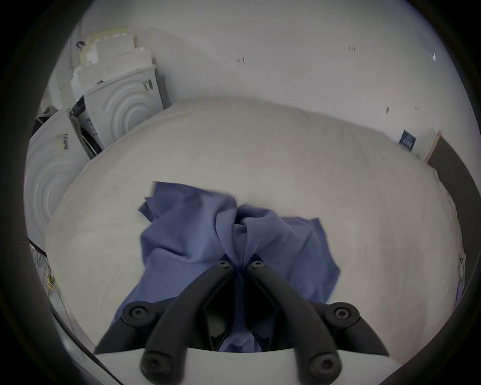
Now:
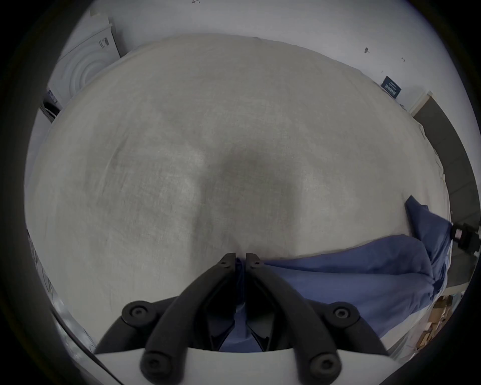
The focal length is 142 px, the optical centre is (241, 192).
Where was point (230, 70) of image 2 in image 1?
[317, 180]
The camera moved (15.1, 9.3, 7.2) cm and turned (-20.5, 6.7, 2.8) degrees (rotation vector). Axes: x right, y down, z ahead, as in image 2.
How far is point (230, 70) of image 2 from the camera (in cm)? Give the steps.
In image 1: (317, 180)
Lens distortion: too large to triangulate
Depth by eye ≈ 20.0 cm
